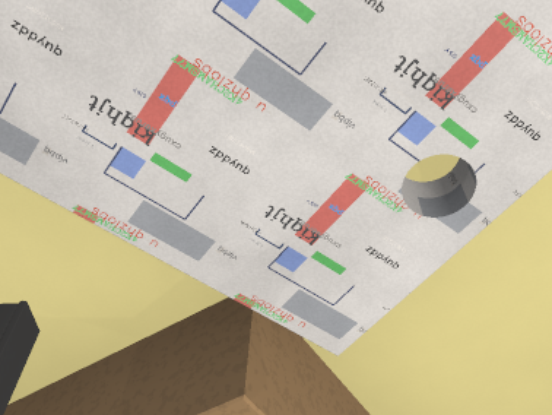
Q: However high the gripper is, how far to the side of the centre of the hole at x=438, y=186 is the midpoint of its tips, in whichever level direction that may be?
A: About 4.2 centimeters.
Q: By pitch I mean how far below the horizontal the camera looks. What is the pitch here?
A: About 56 deg.
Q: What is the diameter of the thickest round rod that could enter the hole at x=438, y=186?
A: About 2.0 centimeters.
